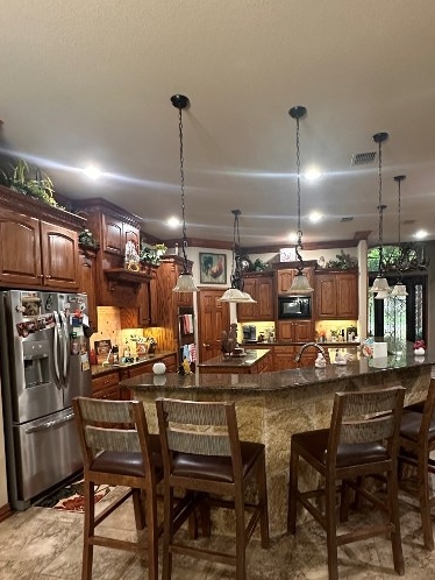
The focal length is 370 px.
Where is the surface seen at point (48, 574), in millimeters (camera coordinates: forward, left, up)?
(2068, 1016, -1720)

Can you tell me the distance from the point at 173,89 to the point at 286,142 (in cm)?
115

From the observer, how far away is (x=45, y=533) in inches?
99.1

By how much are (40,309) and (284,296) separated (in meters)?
4.84

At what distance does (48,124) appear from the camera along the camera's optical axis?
3.01m

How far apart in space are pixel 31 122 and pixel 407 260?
7.81m

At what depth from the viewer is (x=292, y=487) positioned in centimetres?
227

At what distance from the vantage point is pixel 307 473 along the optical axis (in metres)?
2.49

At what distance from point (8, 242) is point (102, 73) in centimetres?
150

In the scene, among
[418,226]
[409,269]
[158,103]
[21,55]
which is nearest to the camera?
[21,55]

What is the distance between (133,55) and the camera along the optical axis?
230cm

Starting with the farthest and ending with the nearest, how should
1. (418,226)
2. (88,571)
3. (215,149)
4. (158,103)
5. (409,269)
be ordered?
(409,269) → (418,226) → (215,149) → (158,103) → (88,571)

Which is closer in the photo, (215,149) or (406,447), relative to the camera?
(406,447)

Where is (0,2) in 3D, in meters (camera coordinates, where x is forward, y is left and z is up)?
(1.97, 1.01, 1.32)

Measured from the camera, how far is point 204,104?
2.79 meters

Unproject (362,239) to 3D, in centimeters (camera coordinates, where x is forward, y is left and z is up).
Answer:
(698, -275, 89)

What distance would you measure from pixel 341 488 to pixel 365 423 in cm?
98

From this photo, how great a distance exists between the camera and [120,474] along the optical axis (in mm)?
1941

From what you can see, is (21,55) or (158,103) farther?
(158,103)

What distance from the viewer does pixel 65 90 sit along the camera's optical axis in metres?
2.61

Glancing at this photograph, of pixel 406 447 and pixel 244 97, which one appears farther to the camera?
pixel 244 97

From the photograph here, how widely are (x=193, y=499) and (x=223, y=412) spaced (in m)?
0.84

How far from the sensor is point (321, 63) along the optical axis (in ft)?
7.74
